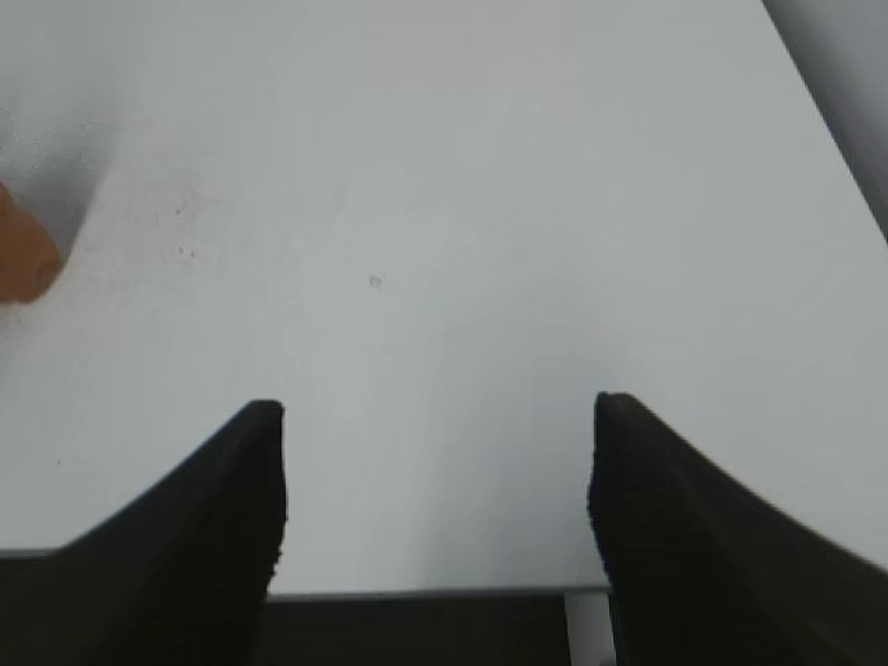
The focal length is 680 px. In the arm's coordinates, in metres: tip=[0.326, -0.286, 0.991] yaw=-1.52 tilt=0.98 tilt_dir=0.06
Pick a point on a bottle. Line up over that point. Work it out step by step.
Bottle: at (29, 253)
Where the gripper would land: (442, 626)
Offset right in the image ~ -0.243 m
Offset up in the image ~ 0.208 m
Image right, in the arm's axes = (cos(yaw), sin(yaw)) = (cos(-1.52), sin(-1.52)) = (0.051, -0.999)
Image up, in the arm's axes = (-sin(yaw), cos(yaw)) = (0.999, 0.051)
Move = offset right * image right + offset up * image up = -0.243 * (0.051, -0.999) + 0.208 * (0.999, 0.051) = (0.195, 0.253) m
Target = tip + move = (0.326, -0.286) + (0.195, 0.253) = (0.521, -0.033) m
Length of the move = sqrt(0.195**2 + 0.253**2) = 0.319 m
Lined up already (within 0.02 m)? 0.319 >= 0.02, so no
